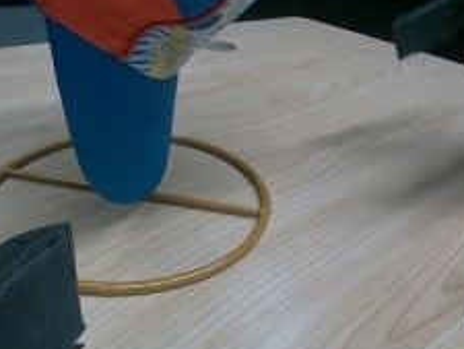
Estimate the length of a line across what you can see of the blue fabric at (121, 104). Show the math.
Real size ≈ 5.1 cm
Opposite edges: (66, 115), (175, 94)
Size in pixels = √((175 - 66)² + (115 - 94)²) = 111 px
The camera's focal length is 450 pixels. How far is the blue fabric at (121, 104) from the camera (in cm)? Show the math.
Depth = focal length · real size / size in pixels = 450 · 5.1 / 111 = 20.7 cm
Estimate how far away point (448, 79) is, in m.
0.517
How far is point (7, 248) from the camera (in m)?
0.079
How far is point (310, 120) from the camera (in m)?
0.375
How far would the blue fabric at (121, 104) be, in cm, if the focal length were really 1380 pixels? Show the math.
Depth = focal length · real size / size in pixels = 1380 · 5.1 / 111 = 63.4 cm
